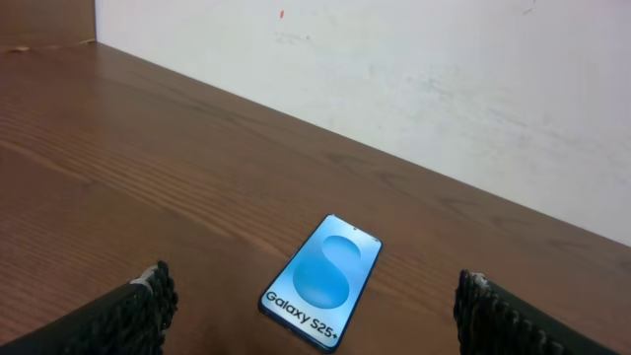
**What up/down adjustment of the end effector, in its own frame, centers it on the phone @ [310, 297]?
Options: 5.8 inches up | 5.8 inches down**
5.8 inches down

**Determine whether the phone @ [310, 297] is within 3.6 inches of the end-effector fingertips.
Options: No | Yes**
No

